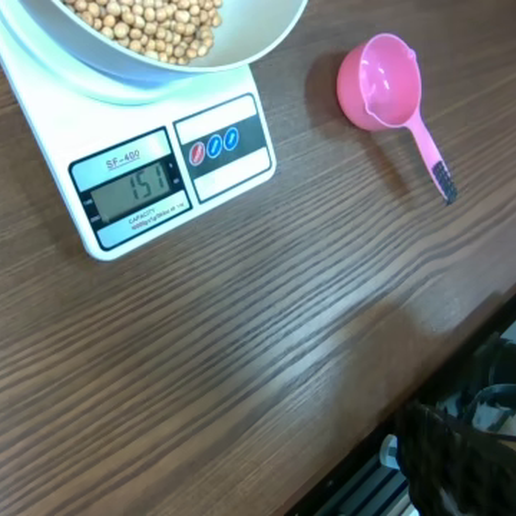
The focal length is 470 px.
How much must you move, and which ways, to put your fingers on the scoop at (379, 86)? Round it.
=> Right: 16 cm, up: 3 cm, forward: 34 cm.
